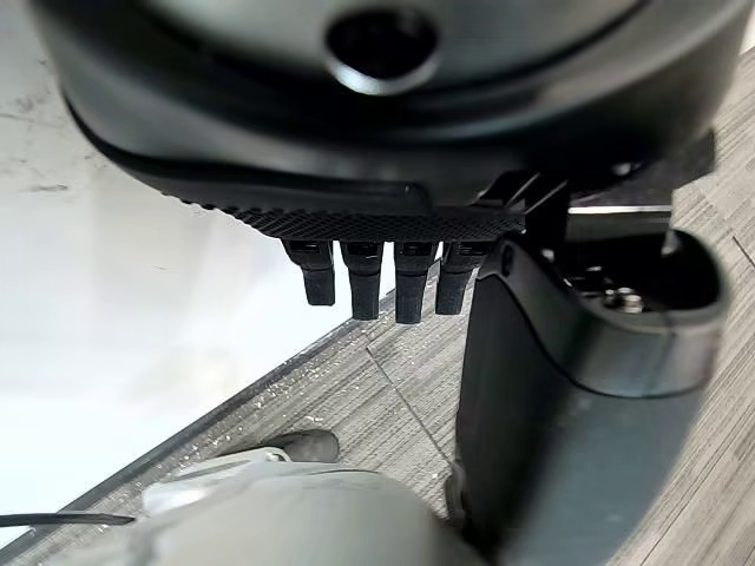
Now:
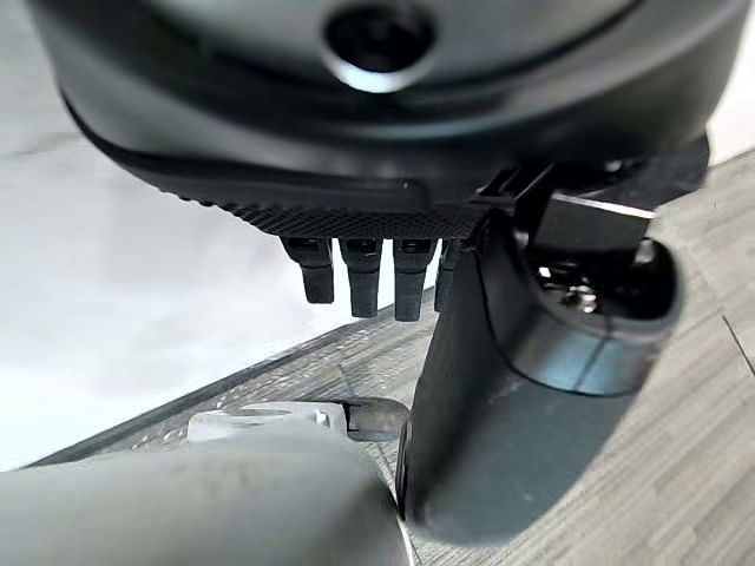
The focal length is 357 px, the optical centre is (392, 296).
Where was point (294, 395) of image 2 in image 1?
[328, 385]
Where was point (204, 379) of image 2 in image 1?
[239, 383]
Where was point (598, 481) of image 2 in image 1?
hidden
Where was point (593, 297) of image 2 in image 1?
on the gripper
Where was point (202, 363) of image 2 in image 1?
[235, 368]
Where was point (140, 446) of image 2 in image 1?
[190, 459]
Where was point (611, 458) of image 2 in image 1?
hidden
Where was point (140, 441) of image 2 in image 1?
[189, 454]
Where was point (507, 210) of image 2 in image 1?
on the gripper
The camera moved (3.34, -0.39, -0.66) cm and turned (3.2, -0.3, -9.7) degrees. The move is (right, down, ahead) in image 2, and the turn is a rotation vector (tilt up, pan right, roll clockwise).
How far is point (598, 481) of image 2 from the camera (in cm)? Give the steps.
Same point in image 1: hidden, so can't triangulate
Estimated depth ≈ 67.1 cm
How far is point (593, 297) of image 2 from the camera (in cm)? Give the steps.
Same point in image 1: it moves with the camera, so can't triangulate
Estimated depth ≈ 5.2 cm
